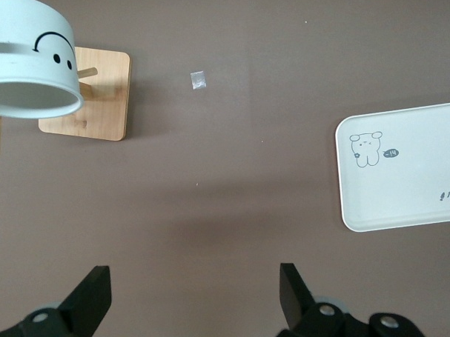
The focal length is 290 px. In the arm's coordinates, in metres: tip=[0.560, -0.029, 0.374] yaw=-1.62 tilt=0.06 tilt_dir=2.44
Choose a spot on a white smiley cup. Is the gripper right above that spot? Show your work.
White smiley cup: at (25, 58)
Spot straight below the gripper: (217, 167)
Error right in the image ≈ -0.153 m
Error up in the image ≈ 0.142 m
Image right, in the arm's axes = (cos(yaw), sin(yaw)) = (cos(-1.62), sin(-1.62)) = (-0.049, -0.999)
Image up, in the arm's axes = (-sin(yaw), cos(yaw)) = (0.999, -0.049)
Move = error right * image right + error up * image up = -0.153 * (-0.049, -0.999) + 0.142 * (0.999, -0.049) = (0.149, 0.146) m
Target = tip + move = (0.560, -0.029) + (0.149, 0.146) = (0.709, 0.117) m
Distance to move = sqrt(0.149^2 + 0.146^2) = 0.209 m
Lined up (within 0.02 m)? 0.209 >= 0.02, so no
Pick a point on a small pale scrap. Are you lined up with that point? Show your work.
Small pale scrap: at (199, 81)
Spot straight below the gripper: (217, 167)
Error right in the image ≈ -0.032 m
Error up in the image ≈ 0.159 m
Image right, in the arm's axes = (cos(yaw), sin(yaw)) = (cos(-1.62), sin(-1.62)) = (-0.049, -0.999)
Image up, in the arm's axes = (-sin(yaw), cos(yaw)) = (0.999, -0.049)
Move = error right * image right + error up * image up = -0.032 * (-0.049, -0.999) + 0.159 * (0.999, -0.049) = (0.160, 0.024) m
Target = tip + move = (0.560, -0.029) + (0.160, 0.024) = (0.720, -0.005) m
Distance to move = sqrt(0.160^2 + 0.024^2) = 0.162 m
Lined up (within 0.02 m)? 0.162 >= 0.02, so no
